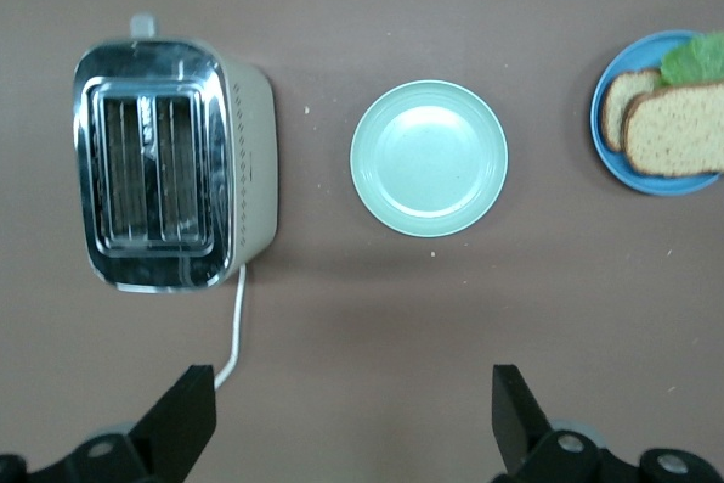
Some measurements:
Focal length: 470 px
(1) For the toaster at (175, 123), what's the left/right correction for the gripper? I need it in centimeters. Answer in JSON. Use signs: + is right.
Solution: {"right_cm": -21.0}
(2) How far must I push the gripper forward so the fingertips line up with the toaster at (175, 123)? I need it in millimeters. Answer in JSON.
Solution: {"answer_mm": 335}
